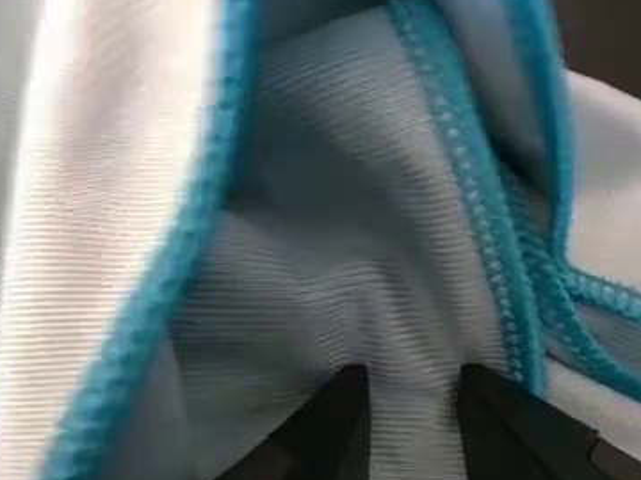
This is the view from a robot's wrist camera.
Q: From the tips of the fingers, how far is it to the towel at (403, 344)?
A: 1.1 centimeters away.
